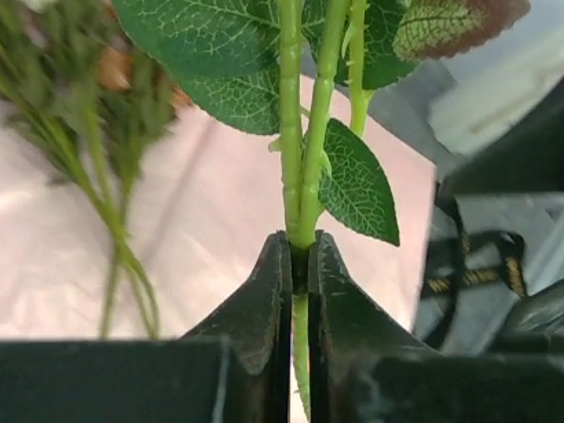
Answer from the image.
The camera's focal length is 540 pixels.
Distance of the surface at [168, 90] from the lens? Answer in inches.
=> The depth is 18.4 inches.
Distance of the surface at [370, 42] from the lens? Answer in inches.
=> The depth is 4.6 inches.
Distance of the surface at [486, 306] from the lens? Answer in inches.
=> The depth is 24.9 inches.
